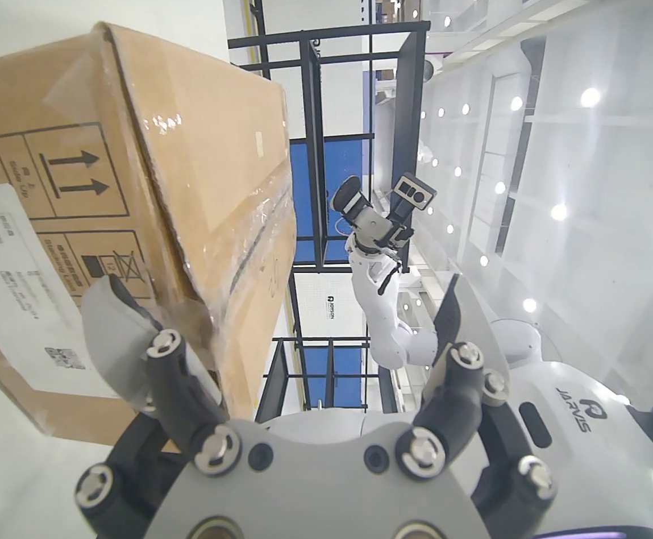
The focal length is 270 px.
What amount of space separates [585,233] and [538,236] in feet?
2.428

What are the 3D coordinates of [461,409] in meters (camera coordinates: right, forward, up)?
(0.033, 0.066, -0.034)

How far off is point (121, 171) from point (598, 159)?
16.645 ft

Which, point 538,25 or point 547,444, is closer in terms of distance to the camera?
point 547,444

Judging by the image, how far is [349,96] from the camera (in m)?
2.676

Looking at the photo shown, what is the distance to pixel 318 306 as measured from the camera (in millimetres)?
3664

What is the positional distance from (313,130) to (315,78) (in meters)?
0.277

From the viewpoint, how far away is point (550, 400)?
380 millimetres

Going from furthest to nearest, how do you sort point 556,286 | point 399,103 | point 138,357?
point 556,286 → point 399,103 → point 138,357

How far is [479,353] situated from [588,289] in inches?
195.16

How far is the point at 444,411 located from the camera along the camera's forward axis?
0.066 meters

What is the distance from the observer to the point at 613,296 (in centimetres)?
326.7

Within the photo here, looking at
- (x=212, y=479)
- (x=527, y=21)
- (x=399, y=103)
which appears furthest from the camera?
(x=527, y=21)

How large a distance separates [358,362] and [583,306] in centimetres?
320.7

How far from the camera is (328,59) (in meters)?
1.053

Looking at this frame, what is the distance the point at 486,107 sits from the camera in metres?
4.730

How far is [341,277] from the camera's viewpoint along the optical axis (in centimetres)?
348.8

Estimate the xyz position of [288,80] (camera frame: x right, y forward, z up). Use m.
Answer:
(-0.367, 2.581, 1.853)

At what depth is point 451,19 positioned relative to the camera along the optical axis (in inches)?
167.60

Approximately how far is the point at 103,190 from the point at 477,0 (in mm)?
6115

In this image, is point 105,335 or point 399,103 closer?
point 105,335

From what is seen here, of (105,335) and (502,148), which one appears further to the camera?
(502,148)

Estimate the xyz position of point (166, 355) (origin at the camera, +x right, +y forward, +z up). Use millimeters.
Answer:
(-43, 70, -23)
